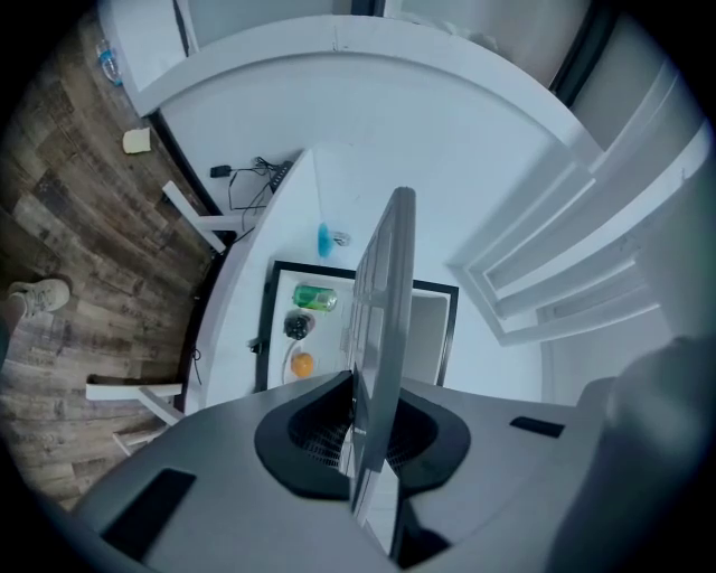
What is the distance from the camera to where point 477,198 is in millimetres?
582

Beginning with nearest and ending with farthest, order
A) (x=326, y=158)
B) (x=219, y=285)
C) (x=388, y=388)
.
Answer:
(x=388, y=388) < (x=326, y=158) < (x=219, y=285)

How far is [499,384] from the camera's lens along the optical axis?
2.566 ft

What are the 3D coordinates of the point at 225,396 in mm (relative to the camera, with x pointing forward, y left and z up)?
(253, 265, -219)

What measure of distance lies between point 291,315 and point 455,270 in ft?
3.480

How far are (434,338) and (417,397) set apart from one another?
0.388 m

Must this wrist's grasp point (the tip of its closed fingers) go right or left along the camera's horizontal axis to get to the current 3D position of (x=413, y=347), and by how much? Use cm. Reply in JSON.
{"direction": "right", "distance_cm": 17.2}

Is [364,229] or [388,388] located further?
[364,229]

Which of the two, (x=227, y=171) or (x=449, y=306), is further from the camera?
(x=227, y=171)

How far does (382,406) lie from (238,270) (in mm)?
350

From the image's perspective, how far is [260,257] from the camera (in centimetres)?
34.7

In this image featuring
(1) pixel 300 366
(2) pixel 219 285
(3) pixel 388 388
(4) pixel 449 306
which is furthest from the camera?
(2) pixel 219 285

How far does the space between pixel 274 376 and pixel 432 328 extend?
0.431 meters

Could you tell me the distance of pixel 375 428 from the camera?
61mm

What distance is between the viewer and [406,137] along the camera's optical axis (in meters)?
0.428

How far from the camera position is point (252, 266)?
326mm

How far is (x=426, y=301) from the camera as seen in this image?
1.554 feet

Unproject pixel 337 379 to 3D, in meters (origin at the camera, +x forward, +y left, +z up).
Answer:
(0.094, 0.012, -0.055)

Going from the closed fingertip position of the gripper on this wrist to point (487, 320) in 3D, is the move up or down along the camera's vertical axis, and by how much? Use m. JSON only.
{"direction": "down", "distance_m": 0.158}

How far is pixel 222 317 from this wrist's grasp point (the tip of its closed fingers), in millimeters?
294

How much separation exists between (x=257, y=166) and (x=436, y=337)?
2.861ft

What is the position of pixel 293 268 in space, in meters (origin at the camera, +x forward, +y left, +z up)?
(0.377, 0.148, 0.047)

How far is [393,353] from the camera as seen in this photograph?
0.206ft

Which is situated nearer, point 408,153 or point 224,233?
point 408,153

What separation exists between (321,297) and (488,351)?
1061mm

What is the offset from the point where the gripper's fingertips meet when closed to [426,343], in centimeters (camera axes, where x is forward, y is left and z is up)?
(32.8, -18.5, -10.0)

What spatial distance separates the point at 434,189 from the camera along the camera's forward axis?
59.4cm
